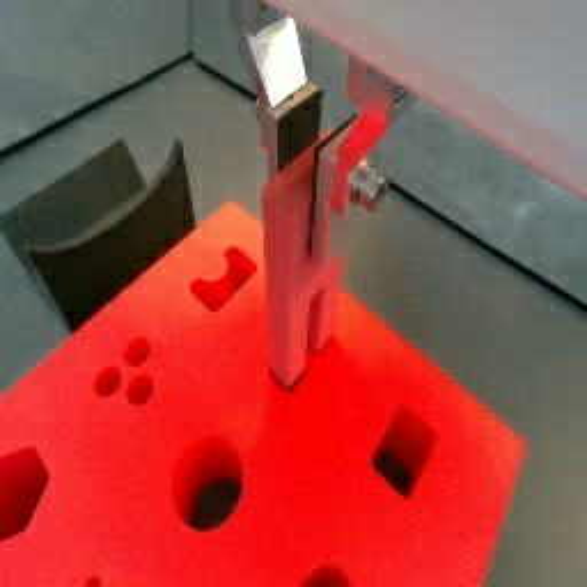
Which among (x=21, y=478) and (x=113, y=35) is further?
(x=113, y=35)

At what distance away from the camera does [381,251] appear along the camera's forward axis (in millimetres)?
323

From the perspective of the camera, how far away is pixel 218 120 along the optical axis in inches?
16.72

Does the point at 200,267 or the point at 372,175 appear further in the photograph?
the point at 200,267

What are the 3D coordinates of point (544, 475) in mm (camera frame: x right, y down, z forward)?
(165, 86, 227)

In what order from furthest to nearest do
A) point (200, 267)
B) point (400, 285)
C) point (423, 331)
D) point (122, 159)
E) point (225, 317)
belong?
point (122, 159)
point (400, 285)
point (423, 331)
point (200, 267)
point (225, 317)

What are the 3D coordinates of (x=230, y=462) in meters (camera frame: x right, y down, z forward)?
(-0.031, 0.068, 0.196)

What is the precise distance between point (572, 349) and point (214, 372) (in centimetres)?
27.1

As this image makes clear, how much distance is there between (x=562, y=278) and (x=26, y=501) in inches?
15.63

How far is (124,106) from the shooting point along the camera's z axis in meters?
0.438

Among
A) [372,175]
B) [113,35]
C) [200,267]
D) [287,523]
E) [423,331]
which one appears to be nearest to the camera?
[372,175]

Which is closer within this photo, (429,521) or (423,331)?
(429,521)

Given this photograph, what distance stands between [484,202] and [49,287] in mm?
355

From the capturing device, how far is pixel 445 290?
30.2 cm

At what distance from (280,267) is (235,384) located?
81mm

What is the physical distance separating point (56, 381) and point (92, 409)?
28 mm

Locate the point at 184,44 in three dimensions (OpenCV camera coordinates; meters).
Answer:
(-0.141, -0.261, 0.492)

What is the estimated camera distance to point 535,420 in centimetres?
24.6

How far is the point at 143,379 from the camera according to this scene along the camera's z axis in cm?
20.3

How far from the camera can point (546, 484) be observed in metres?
0.225

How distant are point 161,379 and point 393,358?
13.3 cm

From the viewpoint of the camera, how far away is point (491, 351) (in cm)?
27.2

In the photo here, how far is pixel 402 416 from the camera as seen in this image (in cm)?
20.3
